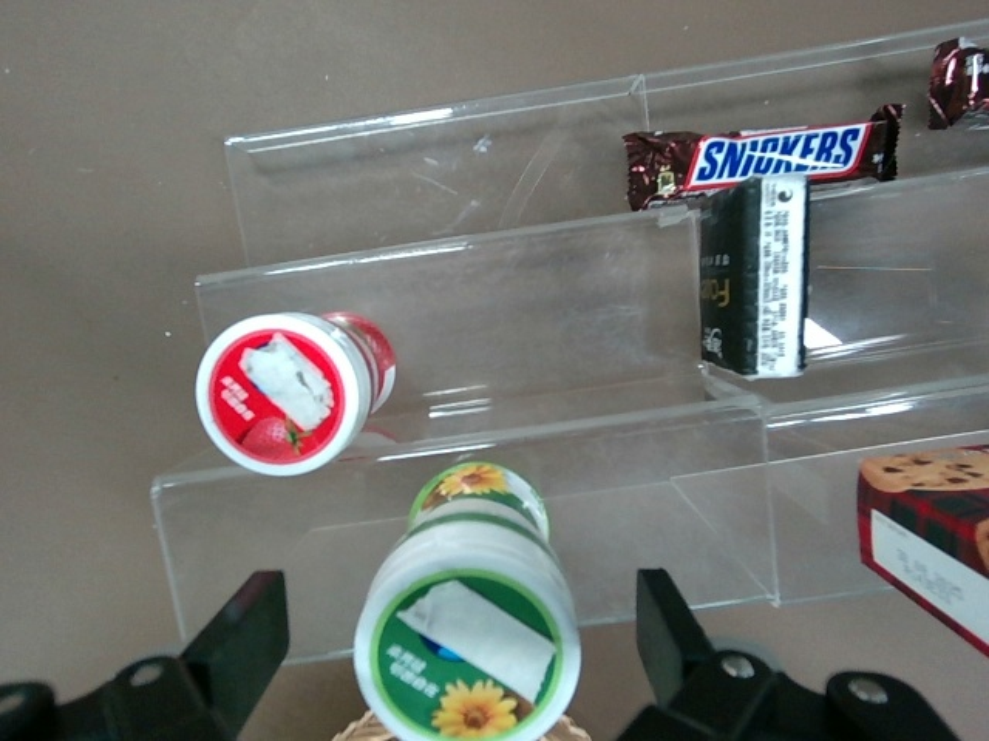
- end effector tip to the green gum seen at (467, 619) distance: 1.9 cm
